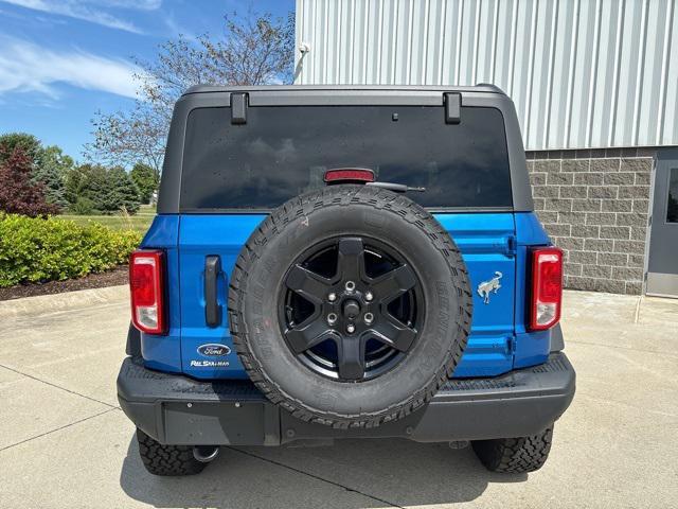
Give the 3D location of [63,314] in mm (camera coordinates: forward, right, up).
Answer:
(6629, -3822, -829)

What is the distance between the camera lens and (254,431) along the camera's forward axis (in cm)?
205

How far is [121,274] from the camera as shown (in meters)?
8.70

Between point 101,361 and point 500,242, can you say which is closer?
point 500,242

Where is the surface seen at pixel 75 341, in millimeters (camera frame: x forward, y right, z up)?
(5254, -2890, -959)

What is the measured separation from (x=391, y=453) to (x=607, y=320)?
4625mm

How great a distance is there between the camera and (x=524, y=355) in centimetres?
219

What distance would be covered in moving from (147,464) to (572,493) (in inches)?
88.7

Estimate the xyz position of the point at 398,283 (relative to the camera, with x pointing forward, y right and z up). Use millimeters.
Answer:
(1893, 237, -115)

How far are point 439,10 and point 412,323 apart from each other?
27.3ft

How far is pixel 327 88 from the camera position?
2268 millimetres

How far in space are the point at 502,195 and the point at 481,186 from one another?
11 centimetres

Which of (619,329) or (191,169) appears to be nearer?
(191,169)

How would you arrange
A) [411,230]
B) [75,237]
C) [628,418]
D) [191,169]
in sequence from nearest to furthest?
[411,230]
[191,169]
[628,418]
[75,237]

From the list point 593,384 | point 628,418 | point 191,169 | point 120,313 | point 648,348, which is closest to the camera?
point 191,169

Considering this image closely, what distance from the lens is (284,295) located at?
6.31 ft

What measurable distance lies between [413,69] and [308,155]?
756 cm

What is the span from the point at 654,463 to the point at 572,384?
3.91 feet

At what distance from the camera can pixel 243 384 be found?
7.01 feet

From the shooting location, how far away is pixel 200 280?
2.10 meters

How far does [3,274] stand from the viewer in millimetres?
6984

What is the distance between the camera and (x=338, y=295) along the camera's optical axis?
1.90 metres
